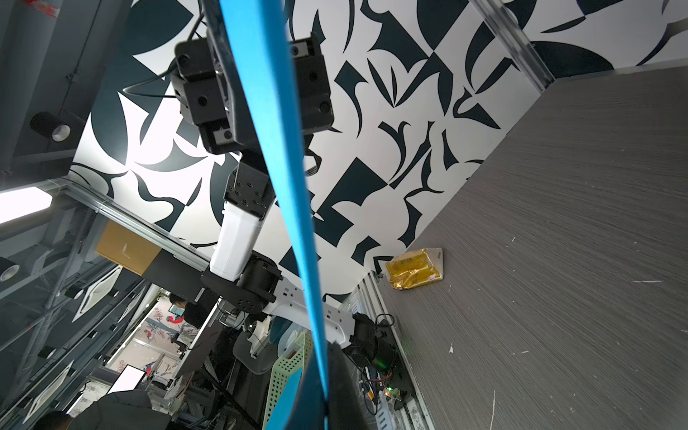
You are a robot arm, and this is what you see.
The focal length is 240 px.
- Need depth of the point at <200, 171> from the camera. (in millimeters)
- 687 mm, roughly.
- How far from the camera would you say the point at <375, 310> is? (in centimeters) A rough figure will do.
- Estimated at 72 cm.
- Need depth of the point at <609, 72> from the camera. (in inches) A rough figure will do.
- 21 in from the camera.
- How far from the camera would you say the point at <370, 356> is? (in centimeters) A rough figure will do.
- Somewhere near 53 cm.
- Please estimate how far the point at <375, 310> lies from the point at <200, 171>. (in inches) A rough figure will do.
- 25 in or so.
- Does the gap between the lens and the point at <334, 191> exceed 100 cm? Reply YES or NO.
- NO.
